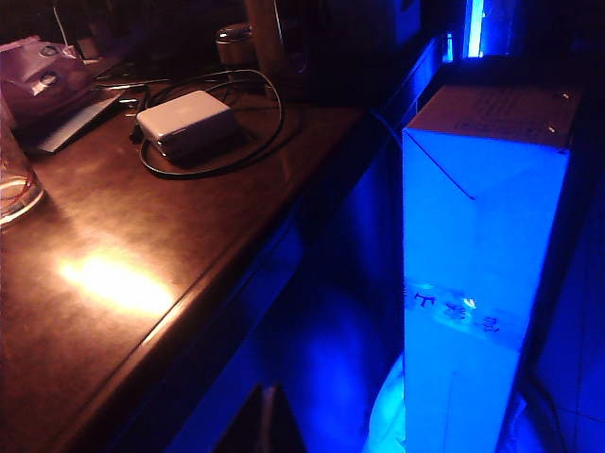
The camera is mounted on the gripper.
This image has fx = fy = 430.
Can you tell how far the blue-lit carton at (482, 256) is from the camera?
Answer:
0.362 m.
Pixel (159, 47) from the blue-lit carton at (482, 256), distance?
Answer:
0.545 m.
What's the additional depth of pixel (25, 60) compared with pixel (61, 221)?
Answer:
0.161 m.
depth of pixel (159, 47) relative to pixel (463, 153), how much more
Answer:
0.324 m.
